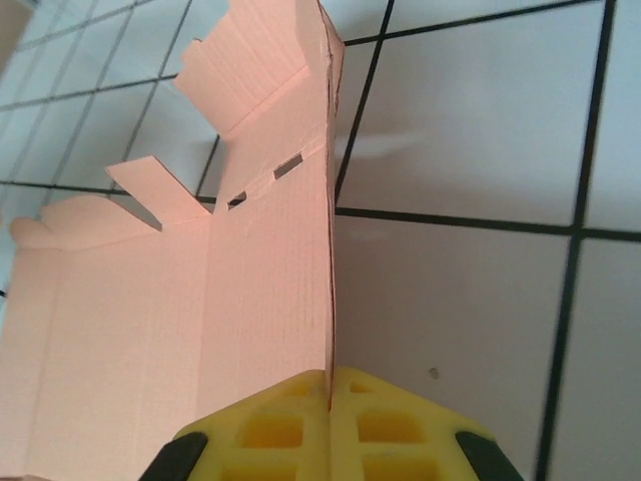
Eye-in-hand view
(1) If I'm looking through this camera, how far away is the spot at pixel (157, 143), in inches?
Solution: around 11.3in
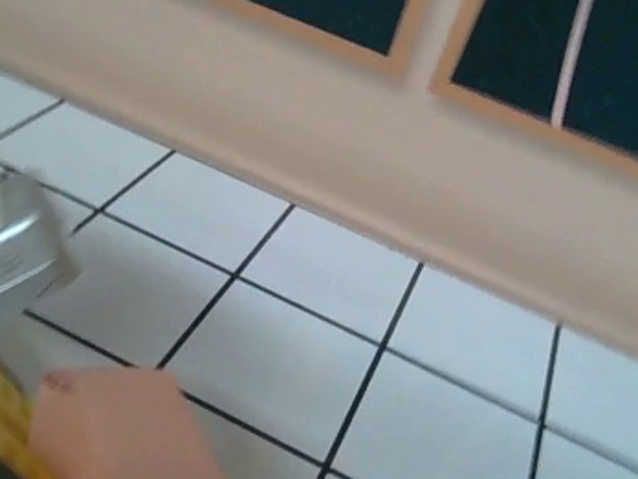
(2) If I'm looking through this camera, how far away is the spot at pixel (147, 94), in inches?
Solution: around 22.4in
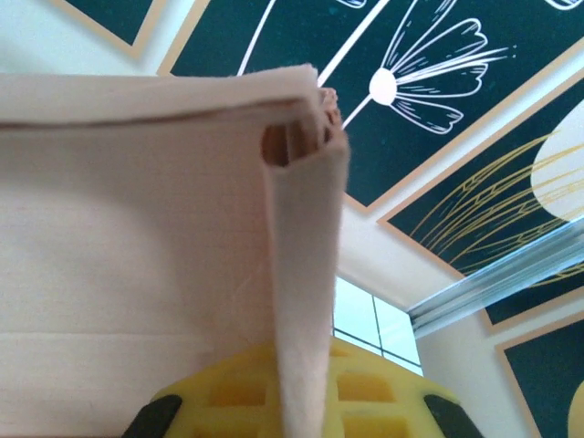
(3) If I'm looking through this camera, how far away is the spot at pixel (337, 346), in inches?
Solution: around 3.2in
